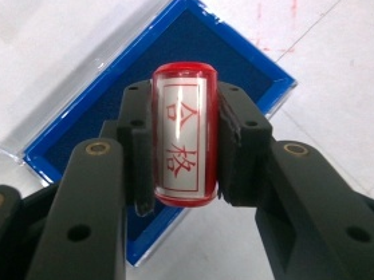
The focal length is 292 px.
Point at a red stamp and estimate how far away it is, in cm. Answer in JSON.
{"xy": [185, 145], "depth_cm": 9.6}
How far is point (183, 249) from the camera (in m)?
0.163
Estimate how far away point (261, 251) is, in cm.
16.3
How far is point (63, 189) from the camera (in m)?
0.065
